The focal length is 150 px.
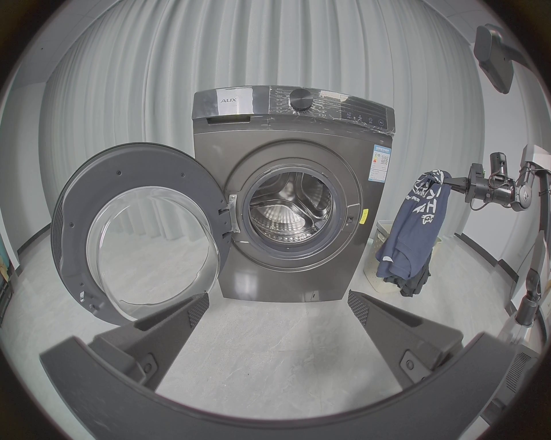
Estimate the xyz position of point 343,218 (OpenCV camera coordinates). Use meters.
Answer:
(0.227, -0.006, 0.468)

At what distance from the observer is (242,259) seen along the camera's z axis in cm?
54.0

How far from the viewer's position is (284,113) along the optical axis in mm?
322

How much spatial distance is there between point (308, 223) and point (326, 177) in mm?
418

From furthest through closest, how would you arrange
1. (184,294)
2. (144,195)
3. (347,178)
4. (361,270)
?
1. (361,270)
2. (347,178)
3. (184,294)
4. (144,195)

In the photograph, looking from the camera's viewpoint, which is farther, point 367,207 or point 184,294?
point 367,207

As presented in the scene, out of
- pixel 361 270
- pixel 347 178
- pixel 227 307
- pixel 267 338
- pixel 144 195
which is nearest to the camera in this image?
pixel 144 195

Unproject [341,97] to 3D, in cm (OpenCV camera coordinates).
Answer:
(17.7, -32.6, 30.5)

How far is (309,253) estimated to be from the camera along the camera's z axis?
20.56 inches

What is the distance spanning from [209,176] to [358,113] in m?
0.427

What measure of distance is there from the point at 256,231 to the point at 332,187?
0.310 meters

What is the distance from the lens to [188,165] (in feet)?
0.939

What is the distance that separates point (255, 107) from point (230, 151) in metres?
0.135

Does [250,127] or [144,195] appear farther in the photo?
[250,127]

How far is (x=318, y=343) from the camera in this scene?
0.485 m

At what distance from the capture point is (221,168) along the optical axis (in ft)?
1.310

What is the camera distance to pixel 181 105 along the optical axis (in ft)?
2.249

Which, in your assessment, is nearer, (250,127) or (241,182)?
(250,127)

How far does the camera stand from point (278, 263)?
0.549 metres

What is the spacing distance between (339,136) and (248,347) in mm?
791

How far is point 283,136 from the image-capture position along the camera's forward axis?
0.356m

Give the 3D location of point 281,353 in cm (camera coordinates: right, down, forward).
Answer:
(2.7, 51.6, 45.6)

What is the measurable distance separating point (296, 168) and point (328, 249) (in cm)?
31.2
